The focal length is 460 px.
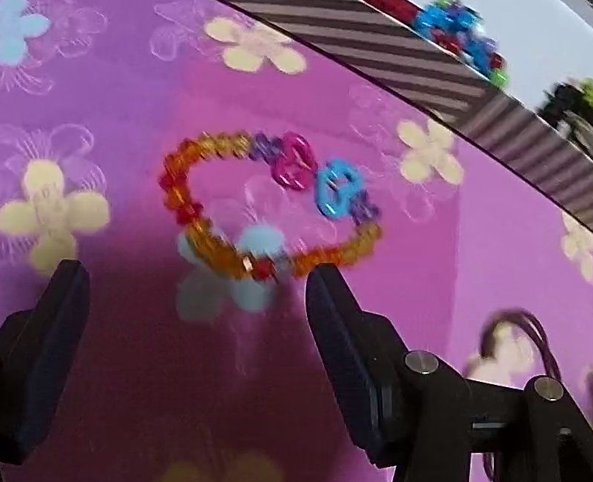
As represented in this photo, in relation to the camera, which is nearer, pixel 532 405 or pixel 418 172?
pixel 532 405

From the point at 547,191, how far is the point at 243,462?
188 mm

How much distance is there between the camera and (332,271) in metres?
0.117

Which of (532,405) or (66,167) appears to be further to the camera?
(66,167)

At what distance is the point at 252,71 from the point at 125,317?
4.37 inches

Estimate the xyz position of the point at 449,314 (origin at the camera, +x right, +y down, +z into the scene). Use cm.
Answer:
(6.1, 3.0, 17.5)

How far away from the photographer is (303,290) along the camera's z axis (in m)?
0.158

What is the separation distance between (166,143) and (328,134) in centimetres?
6.5

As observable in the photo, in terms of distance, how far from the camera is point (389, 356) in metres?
0.089

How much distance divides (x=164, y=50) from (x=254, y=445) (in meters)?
0.153

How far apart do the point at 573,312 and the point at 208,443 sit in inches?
7.12

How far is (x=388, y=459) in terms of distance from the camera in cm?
7.6

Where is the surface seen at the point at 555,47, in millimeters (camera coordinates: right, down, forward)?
(196, -126, 276)

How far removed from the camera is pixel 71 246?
0.135 m

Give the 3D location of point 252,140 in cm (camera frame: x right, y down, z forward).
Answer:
(-1.6, -3.7, 16.7)

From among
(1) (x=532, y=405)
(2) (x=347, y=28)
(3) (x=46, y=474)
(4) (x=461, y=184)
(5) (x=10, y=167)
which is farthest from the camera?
(4) (x=461, y=184)

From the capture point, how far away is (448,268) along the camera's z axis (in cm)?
18.2

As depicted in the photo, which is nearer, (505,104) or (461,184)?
(505,104)

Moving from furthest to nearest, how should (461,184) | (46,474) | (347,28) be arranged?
(461,184) > (347,28) > (46,474)

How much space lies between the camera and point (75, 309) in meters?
0.097

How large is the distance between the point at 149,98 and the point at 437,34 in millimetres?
144

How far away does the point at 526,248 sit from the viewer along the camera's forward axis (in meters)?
0.202

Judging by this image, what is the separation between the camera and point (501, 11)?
0.868ft
